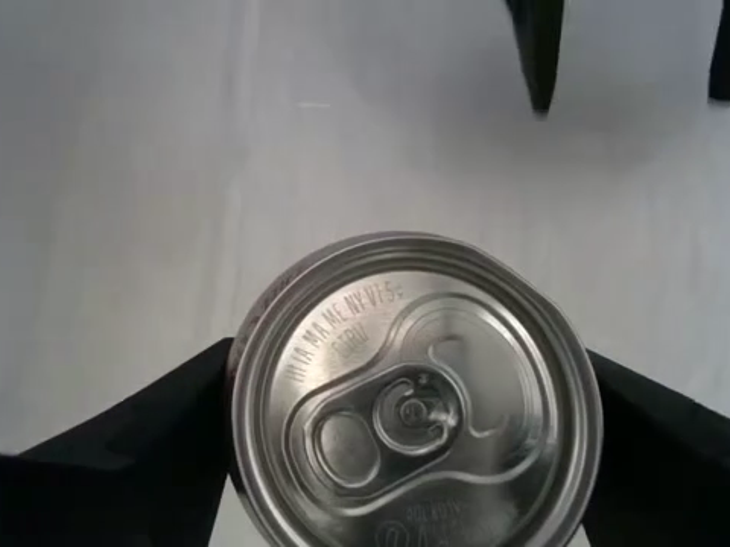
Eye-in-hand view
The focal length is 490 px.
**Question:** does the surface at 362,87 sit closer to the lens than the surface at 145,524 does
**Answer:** no

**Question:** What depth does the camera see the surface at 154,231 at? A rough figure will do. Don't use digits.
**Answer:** two hundred fifty-four millimetres

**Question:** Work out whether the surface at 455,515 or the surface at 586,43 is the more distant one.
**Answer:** the surface at 586,43

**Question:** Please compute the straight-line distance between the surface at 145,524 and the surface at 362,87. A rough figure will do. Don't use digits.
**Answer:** two hundred fifty-four millimetres

